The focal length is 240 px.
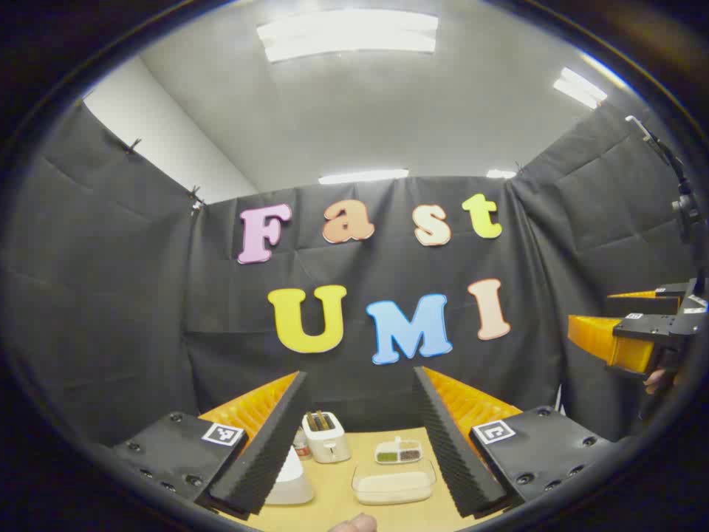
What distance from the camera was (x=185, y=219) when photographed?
1179mm

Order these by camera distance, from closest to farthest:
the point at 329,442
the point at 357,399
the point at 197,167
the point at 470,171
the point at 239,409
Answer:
the point at 239,409 < the point at 329,442 < the point at 357,399 < the point at 197,167 < the point at 470,171

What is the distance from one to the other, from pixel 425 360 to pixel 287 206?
1.110 m

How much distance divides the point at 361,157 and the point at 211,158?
1937 mm

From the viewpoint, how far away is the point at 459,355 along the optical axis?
88.6cm

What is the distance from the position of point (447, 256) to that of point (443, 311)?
27.7 centimetres

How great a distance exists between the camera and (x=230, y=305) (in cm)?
105.6

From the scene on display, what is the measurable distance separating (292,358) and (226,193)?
8.268ft

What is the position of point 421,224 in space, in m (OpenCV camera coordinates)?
(0.307, -0.215, 1.040)

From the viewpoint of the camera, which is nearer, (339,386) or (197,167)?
(339,386)

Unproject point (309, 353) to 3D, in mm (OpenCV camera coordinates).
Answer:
(-208, 450, 990)

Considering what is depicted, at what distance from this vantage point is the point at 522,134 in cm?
175.9

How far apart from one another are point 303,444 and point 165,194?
5.081ft

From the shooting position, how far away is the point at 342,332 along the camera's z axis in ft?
3.296

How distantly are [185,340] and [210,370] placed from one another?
0.237 m

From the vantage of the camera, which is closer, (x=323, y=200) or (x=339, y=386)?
(x=339, y=386)

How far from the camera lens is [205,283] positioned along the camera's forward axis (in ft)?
3.580

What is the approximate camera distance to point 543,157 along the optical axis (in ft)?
2.796

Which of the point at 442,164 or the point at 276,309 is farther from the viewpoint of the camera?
the point at 442,164

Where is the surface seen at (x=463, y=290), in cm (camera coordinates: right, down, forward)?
(47.8, 12.2, 95.1)

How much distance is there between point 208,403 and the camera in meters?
0.875

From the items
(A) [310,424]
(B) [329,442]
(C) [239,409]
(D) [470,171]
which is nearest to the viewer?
(C) [239,409]

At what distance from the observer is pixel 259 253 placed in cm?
114.1
